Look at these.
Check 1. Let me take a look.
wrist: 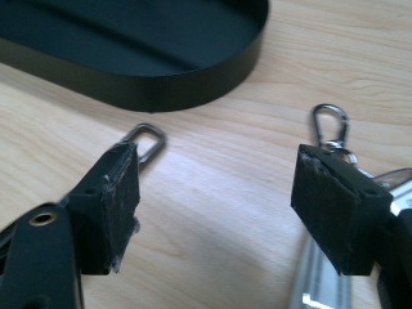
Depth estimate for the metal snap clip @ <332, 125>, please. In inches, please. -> 6.9 inches
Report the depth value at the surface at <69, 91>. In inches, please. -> 7.3 inches
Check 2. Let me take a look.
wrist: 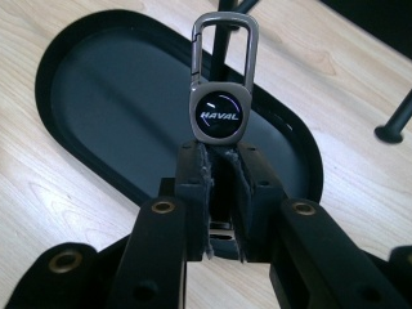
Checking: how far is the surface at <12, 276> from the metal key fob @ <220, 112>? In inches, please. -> 11.1 inches
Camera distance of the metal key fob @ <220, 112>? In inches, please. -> 4.0 inches
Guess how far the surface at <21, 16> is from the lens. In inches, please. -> 11.8 inches
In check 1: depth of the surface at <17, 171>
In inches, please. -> 6.0 inches
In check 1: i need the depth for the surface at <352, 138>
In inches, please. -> 6.7 inches
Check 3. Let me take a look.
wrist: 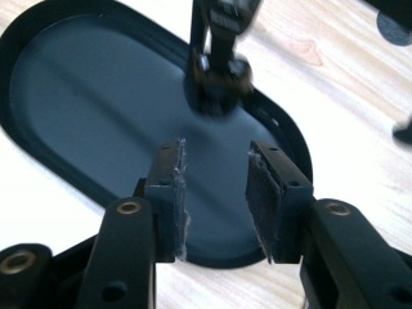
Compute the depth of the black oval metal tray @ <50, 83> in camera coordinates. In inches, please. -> 10.0 inches
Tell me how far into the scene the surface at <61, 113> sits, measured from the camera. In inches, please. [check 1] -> 7.0 inches
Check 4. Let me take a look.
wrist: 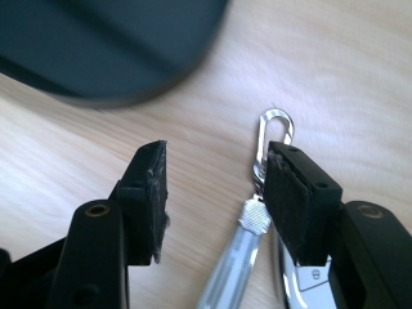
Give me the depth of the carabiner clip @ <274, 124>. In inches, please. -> 7.1 inches
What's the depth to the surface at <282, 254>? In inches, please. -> 6.8 inches
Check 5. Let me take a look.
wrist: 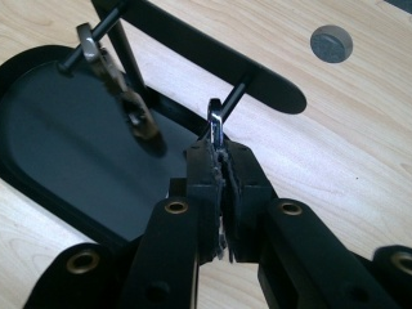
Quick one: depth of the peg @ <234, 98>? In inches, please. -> 4.1 inches
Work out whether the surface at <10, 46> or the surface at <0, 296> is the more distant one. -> the surface at <10, 46>
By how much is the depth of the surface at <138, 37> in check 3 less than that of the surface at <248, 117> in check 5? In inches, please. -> 1.9 inches
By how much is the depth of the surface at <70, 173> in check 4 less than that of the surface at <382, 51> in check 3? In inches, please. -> 4.9 inches
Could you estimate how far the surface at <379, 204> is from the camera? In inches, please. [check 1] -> 2.7 inches
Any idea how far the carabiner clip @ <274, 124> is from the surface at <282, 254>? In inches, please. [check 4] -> 3.2 inches
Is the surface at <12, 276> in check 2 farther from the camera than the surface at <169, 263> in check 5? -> yes
